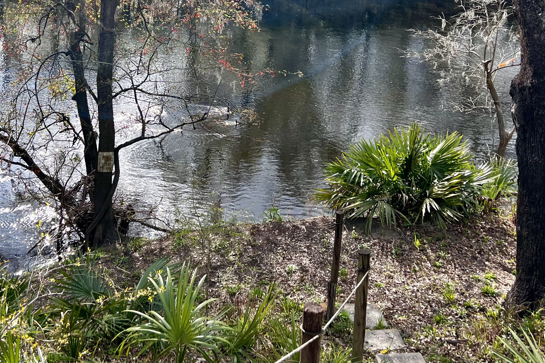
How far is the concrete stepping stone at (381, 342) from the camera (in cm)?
485.2
